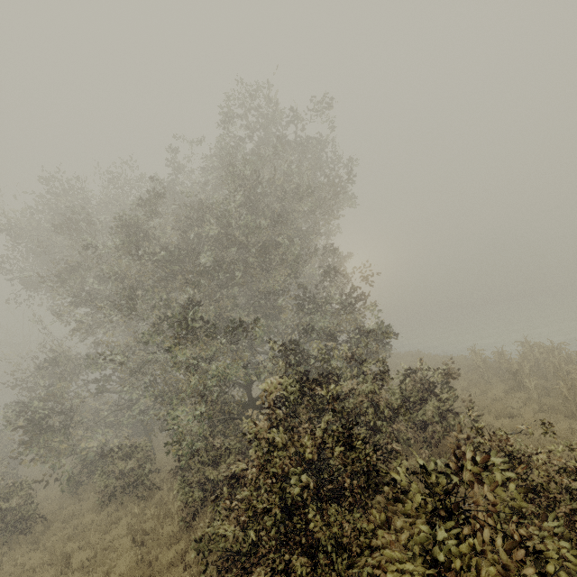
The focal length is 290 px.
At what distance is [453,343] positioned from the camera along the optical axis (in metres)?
31.5

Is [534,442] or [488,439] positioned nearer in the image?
[488,439]

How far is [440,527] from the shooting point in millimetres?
3389

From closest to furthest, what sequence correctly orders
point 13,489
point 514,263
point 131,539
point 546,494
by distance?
point 546,494, point 131,539, point 13,489, point 514,263

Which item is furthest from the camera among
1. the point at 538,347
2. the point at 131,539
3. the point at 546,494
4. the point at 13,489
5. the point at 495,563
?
the point at 538,347

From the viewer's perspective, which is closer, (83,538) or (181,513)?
(181,513)

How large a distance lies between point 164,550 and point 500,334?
34647 millimetres

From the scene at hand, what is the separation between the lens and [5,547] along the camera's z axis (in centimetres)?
1038

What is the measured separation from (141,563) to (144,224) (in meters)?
10.4

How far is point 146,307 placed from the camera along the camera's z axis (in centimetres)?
1102

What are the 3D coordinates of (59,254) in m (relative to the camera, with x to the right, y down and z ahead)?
(-11.82, -1.74, 14.86)

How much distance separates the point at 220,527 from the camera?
6.02 metres

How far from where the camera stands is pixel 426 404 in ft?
31.3

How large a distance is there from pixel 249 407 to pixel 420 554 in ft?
26.9

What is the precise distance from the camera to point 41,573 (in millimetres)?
8820

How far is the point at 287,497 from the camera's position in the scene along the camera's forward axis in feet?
15.4

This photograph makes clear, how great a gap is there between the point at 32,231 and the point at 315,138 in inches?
692

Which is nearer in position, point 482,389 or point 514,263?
point 482,389

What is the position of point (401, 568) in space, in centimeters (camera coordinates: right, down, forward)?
(139, 343, 354)

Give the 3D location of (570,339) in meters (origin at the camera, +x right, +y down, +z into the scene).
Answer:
(21.94, 3.97, 22.47)

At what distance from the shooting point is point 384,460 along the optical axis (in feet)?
23.1

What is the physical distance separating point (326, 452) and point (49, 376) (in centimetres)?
1997
